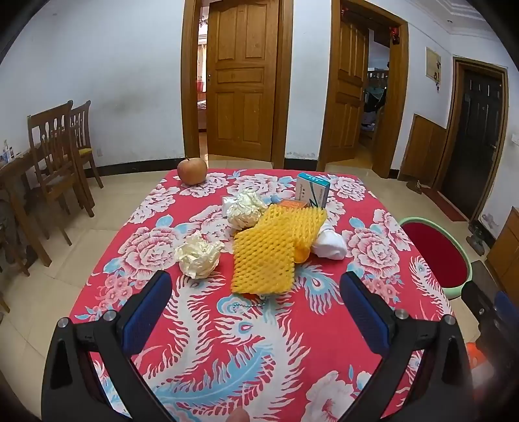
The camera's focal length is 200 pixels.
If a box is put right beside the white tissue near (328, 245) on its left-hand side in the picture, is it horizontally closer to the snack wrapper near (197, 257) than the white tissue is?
yes
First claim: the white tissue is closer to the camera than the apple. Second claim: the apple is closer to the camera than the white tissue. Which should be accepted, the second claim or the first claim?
the first claim
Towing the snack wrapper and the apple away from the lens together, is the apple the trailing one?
no
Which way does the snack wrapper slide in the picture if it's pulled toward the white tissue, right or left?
right
